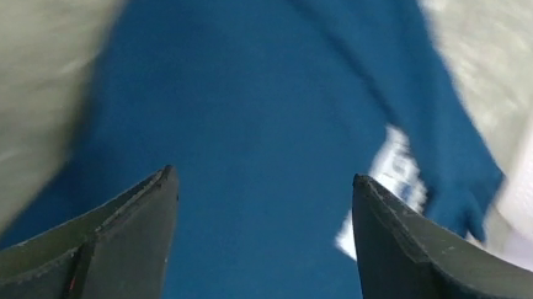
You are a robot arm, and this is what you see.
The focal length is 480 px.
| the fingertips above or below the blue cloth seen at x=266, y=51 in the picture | below |
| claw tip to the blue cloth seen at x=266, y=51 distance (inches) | 5.2 |
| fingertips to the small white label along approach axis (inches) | 6.5 |
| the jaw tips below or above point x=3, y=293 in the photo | above |
